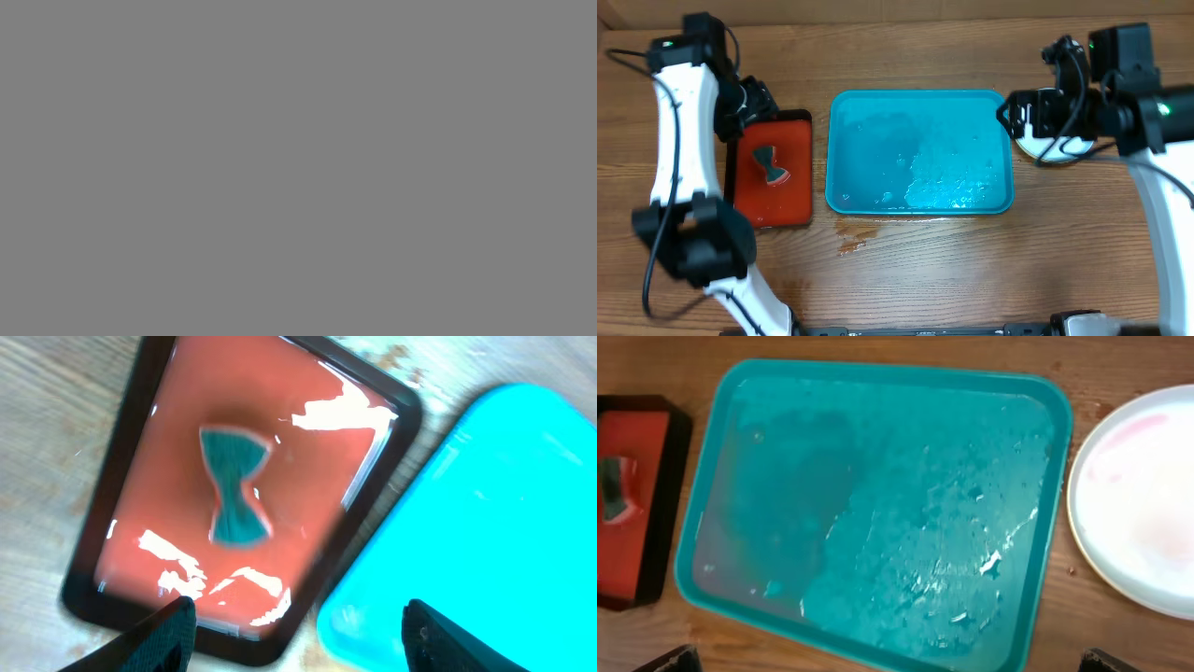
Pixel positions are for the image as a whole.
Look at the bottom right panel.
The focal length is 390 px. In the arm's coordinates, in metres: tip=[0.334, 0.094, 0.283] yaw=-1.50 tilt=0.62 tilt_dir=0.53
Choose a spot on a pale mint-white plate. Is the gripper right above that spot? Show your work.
Pale mint-white plate: pixel (1179, 496)
Going straight down, the gripper lands at: (979, 597)
Gap right in the picture ~ 0.168 m
Gap up in the picture ~ 0.087 m
Picture right, in the arm's axes = (cos(yaw), sin(yaw)) = (cos(-1.50), sin(-1.50)) = (0.071, -0.997)
Picture up, in the arm's axes = (-sin(yaw), cos(yaw)) = (0.997, 0.071)
Move = gap right * picture right + gap up * picture up = 0.168 * (0.071, -0.997) + 0.087 * (0.997, 0.071) = (0.099, -0.161) m
Goal = tip + move = (0.334, 0.094) + (0.099, -0.161) = (0.433, -0.067) m
Length of the move = sqrt(0.099**2 + (-0.161)**2) = 0.189 m
Lined up (within 0.02 m)? 0.189 >= 0.02, so no
